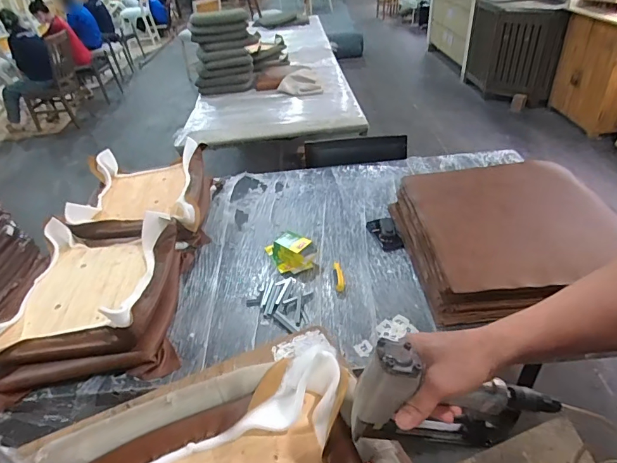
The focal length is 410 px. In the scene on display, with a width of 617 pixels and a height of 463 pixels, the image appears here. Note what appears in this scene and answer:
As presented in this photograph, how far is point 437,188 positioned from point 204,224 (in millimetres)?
891

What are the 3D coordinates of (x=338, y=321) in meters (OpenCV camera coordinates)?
(0.086, 0.256, 1.163)

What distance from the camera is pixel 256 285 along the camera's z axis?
51.22 inches

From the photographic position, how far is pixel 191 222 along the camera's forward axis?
140.5 cm

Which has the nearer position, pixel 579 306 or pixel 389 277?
pixel 579 306

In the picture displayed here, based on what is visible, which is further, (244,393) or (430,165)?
(430,165)

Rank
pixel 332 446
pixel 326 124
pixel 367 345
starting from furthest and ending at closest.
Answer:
pixel 326 124 → pixel 367 345 → pixel 332 446

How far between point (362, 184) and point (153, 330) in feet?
3.350

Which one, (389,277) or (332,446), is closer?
(332,446)

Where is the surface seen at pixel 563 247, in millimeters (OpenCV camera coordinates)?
(720, 44, 1150)

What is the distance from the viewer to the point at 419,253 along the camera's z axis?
1286 mm

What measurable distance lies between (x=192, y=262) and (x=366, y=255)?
23.49 inches

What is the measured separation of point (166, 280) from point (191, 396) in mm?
707

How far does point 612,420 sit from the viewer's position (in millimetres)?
1648

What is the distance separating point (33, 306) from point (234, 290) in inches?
21.86

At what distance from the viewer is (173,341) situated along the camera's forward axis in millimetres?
1147

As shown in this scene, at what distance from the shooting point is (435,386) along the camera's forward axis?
426 mm

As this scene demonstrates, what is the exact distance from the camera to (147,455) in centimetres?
54.7

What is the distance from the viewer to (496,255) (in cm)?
113.6

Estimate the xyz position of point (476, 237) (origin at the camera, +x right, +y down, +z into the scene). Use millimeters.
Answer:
(497, 18, 1209)

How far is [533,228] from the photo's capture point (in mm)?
1227

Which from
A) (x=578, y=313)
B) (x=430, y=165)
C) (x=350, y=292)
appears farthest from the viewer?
(x=430, y=165)

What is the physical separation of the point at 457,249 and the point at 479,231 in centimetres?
12.8
